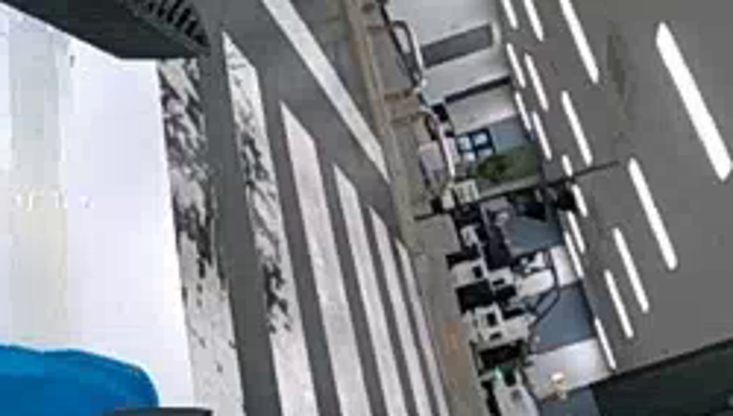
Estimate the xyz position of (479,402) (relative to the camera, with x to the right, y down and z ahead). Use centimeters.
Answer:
(139.7, 240.7, 766.2)

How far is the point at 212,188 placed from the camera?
8.847 feet

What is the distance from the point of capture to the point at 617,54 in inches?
237.79

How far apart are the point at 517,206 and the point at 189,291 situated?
5.47 metres

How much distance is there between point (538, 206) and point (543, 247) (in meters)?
3.58

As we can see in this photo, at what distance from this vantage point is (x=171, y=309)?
62.8 centimetres

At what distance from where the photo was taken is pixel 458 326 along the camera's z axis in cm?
803.0

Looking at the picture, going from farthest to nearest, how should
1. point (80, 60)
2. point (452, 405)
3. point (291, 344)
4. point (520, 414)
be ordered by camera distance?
point (520, 414)
point (452, 405)
point (291, 344)
point (80, 60)

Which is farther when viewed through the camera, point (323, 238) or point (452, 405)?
point (452, 405)

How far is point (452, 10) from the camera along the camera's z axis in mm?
8492

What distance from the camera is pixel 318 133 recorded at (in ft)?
15.73

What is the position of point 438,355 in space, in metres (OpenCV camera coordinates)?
(0.778, 1.588, 6.726)

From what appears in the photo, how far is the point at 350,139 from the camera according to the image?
5868 millimetres

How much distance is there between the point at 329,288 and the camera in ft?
12.46

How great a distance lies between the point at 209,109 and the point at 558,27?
552.9cm

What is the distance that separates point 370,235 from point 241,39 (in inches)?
86.37

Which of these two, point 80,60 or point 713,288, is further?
point 713,288

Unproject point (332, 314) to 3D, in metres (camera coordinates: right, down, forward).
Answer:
(-0.184, 0.622, 3.713)

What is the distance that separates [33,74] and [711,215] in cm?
535.9

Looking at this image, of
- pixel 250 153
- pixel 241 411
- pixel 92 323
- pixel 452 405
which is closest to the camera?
pixel 92 323

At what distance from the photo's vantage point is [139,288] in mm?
589

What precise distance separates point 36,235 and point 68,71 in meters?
0.18

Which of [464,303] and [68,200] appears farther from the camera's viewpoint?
[464,303]
